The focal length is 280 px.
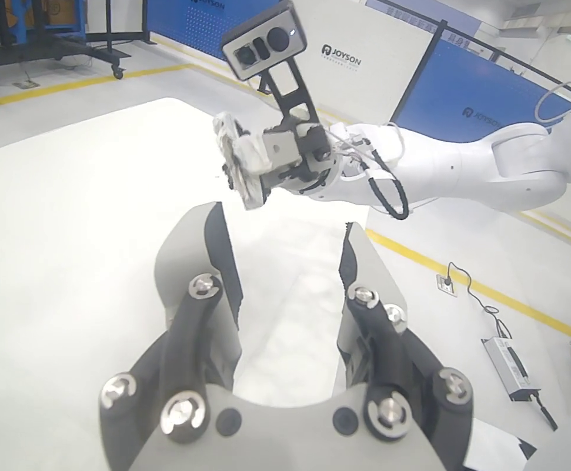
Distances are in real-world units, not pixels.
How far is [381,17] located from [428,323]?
2689 mm

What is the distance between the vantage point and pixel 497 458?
0.599m

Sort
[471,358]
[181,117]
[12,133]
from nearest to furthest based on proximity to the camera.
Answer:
[181,117] < [471,358] < [12,133]

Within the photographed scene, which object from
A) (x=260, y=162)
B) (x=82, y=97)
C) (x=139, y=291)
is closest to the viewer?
(x=260, y=162)

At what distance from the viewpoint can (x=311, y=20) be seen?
2654 mm

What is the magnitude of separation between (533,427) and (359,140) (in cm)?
153.5

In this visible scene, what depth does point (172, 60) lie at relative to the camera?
314.9 cm

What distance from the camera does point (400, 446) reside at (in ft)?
0.187

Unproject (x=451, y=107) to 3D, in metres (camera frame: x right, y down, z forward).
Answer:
(1.662, -1.279, 2.687)

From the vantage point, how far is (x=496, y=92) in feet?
8.143

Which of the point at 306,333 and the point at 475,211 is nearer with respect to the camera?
the point at 306,333

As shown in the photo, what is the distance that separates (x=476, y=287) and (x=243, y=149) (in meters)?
1.968

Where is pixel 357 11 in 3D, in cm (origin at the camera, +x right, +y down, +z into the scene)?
(66.6, -209.2, 249.2)

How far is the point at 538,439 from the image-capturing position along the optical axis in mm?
1039

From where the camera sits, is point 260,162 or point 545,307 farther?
point 545,307

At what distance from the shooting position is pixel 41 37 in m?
1.927

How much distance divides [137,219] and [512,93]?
3.371 metres

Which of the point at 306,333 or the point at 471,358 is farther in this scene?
the point at 471,358

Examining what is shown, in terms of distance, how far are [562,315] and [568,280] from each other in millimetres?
653

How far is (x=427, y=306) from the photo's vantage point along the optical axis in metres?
1.432

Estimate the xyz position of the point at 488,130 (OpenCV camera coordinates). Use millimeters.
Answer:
(2059, -1064, 2684)

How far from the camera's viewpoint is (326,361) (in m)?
0.355

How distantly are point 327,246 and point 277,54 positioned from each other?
1.145ft
